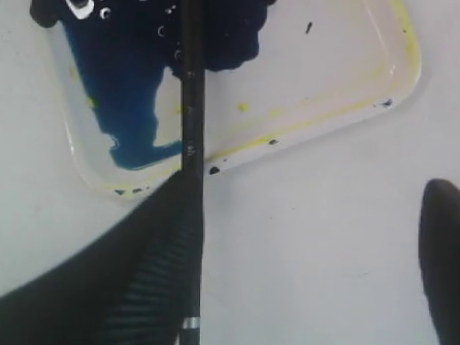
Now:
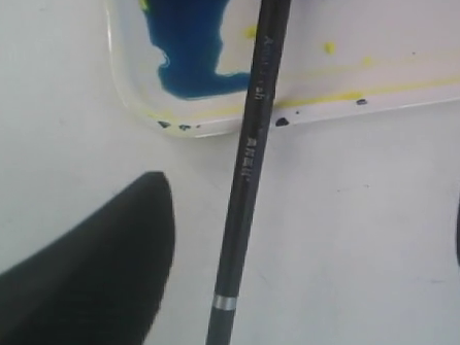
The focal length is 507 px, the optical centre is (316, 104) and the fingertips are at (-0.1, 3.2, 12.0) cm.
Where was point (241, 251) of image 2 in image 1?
[197, 279]
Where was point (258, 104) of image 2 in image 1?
[191, 159]
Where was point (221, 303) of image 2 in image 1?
[186, 324]
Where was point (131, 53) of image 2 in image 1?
[86, 142]
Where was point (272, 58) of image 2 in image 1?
[197, 121]
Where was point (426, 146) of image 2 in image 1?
[331, 167]
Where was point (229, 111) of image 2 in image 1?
[170, 171]
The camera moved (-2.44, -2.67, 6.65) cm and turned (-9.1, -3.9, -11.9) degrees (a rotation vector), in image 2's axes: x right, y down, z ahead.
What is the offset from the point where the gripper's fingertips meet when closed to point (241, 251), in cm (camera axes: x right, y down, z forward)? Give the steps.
Match in image 1: (197, 279)
Lens distortion: small
With the camera's turn undone = (197, 279) rotated by (9.1, 3.9, 11.9) degrees = (213, 169)
Shift in y = 169 - 251 = -82 px
Pixels from centre = 169 - 104 = 65 px
Depth = (focal length · move down - pixels from centre · move ahead) / shift = (507 · (-2.67) - 65 · 6.65) / (-82) = (-1353.69 - 432.25) / (-82) = -1785.94 / (-82) = 21.8 cm
Right of the camera = (x - centre x) · depth / focal length = (241 - 316) · 21.8 / 507 = -3.2 cm
Down from the camera = (y - centre y) · depth / focal length = (251 - 104) · 21.8 / 507 = 6.3 cm
From the fingertips = (right, down, depth) - fingertips = (-3.2, 6.3, 21.8) - (-0.1, 3.2, 12.0) = (-3.1, 3.1, 9.8) cm
Would the fingertips close on that exact spot? no
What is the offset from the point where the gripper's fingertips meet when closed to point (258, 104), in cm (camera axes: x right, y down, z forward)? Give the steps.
Match in image 1: (191, 159)
Lens distortion: small
With the camera's turn undone = (191, 159) rotated by (9.1, 3.9, 11.9) degrees = (227, 56)
Shift in y = 56 - 104 = -48 px
Pixels from centre = 56 - 104 = -48 px
Depth = (focal length · move down - pixels from centre · move ahead) / shift = (507 · (-2.67) - (-48) · 6.65) / (-48) = (-1353.69 - (-319.2)) / (-48) = -1034.49 / (-48) = 21.6 cm
Right of the camera = (x - centre x) · depth / focal length = (258 - 316) · 21.6 / 507 = -2.5 cm
Down from the camera = (y - centre y) · depth / focal length = (104 - 104) · 21.6 / 507 = 0.0 cm
From the fingertips = (right, down, depth) - fingertips = (-2.5, 0.0, 21.6) - (-0.1, 3.2, 12.0) = (-2.4, -3.2, 9.6) cm
Would the fingertips close on that exact spot? no
